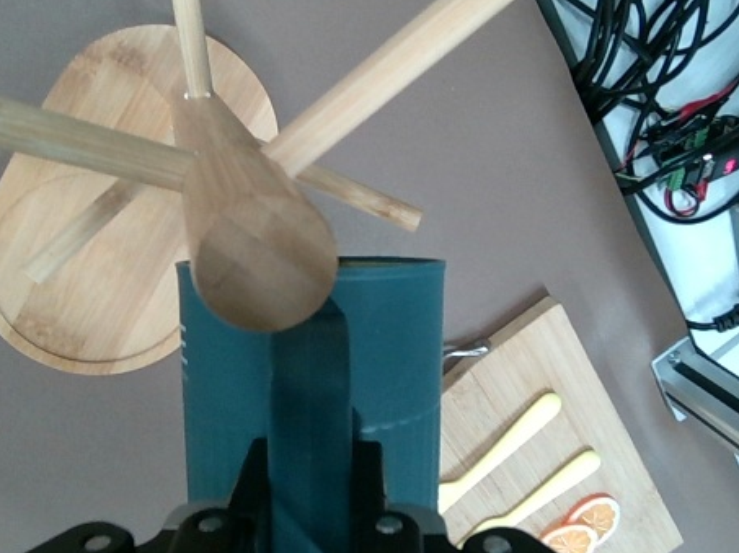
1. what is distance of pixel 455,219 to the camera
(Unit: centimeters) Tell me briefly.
The depth of pixel 455,219 is 44.1 centimeters.
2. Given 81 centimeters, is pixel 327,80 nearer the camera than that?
Yes
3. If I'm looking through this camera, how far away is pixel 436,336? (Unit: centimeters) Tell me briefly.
The camera is separated from pixel 436,336 by 16.9 centimeters.
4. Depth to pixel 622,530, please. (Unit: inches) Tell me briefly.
The distance between the lens and pixel 622,530 is 23.1 inches.
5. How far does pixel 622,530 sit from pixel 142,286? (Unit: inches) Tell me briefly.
Pixel 142,286 and pixel 622,530 sit about 18.9 inches from each other.
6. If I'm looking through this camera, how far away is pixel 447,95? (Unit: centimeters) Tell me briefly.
Relative to the camera, pixel 447,95 sits at a depth of 40.7 centimeters.
